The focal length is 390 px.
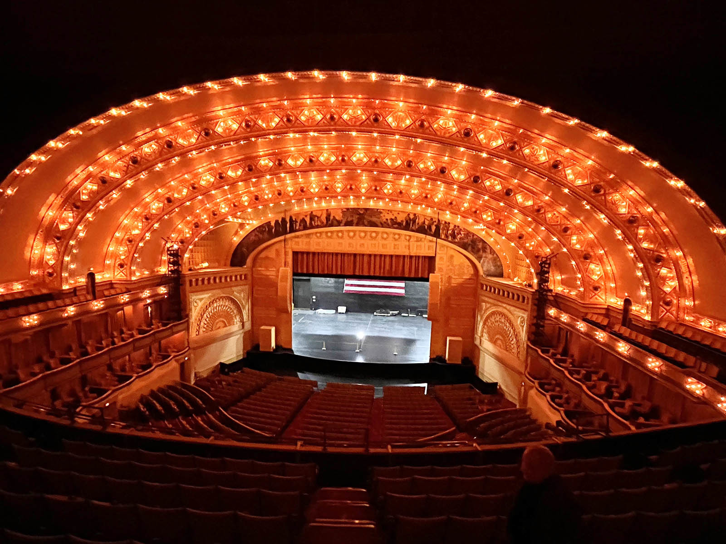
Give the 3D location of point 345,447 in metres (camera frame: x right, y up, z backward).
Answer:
(-0.27, -2.74, -6.06)

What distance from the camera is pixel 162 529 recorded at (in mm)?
3605

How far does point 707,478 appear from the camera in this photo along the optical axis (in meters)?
4.68

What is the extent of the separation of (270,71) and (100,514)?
662 cm

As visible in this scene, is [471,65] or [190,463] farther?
[471,65]

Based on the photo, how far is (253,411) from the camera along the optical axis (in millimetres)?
11891

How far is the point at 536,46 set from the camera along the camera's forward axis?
19.9ft

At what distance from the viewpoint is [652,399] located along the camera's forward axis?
1043cm

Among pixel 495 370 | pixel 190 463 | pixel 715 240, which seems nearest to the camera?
pixel 190 463

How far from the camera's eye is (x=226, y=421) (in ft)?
35.8

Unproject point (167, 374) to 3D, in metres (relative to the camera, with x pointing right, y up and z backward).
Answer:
(-7.92, -4.15, -15.72)

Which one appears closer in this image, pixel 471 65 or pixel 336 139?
pixel 471 65

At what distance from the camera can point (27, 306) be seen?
11.2m

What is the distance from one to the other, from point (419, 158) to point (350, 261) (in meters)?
8.23

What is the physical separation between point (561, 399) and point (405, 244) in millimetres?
9891

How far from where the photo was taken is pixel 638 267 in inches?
454

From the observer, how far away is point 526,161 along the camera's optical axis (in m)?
10.9

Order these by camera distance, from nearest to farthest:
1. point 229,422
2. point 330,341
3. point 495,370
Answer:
1. point 229,422
2. point 495,370
3. point 330,341

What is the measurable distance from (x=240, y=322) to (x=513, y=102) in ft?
56.9

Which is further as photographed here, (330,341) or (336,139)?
(330,341)

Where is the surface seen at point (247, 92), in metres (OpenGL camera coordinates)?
(-2.64, 4.12, -8.91)

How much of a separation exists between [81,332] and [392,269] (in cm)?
1331

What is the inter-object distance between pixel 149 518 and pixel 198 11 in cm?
690
